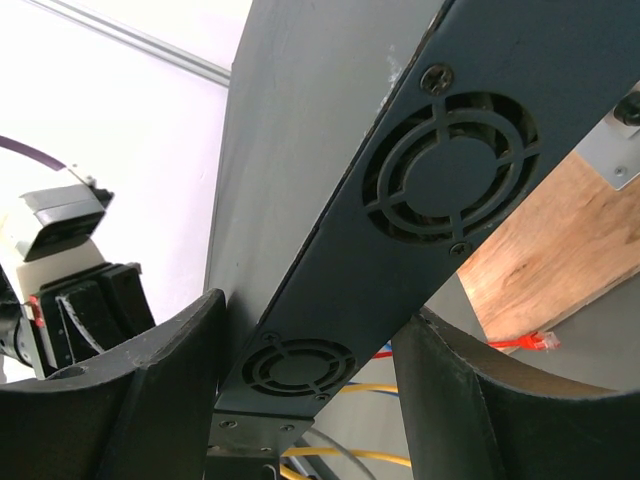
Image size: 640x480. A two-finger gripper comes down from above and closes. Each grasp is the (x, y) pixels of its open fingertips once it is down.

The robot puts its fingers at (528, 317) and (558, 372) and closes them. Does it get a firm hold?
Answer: Yes

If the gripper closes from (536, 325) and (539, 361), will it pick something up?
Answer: Yes

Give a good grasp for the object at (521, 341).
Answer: [[531, 323], [535, 364]]

